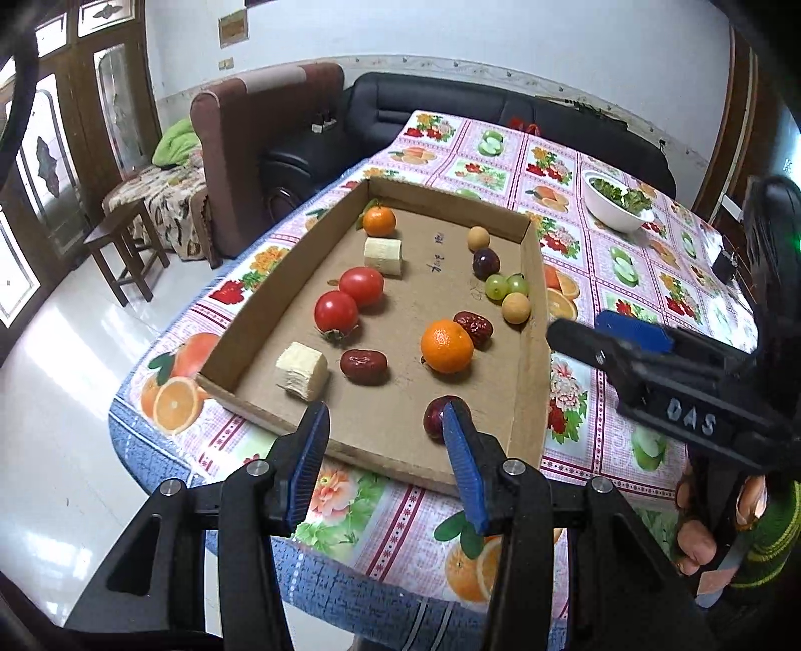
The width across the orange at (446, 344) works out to 0.033 m.
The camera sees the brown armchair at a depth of 0.942 m.
